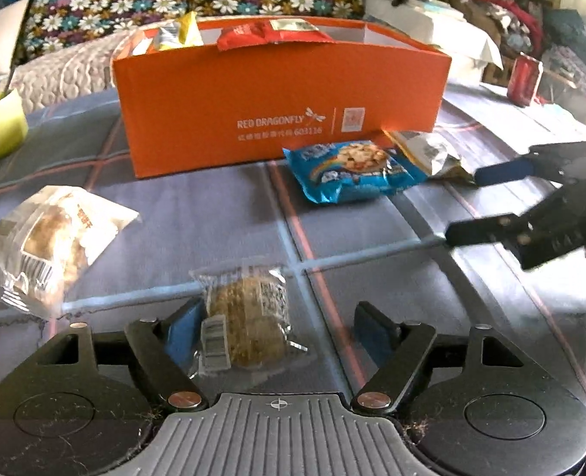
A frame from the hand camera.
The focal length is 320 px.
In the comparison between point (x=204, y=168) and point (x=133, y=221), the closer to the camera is point (x=133, y=221).
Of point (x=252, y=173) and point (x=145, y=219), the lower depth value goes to point (x=145, y=219).
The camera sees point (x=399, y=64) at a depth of 23.0 cm.
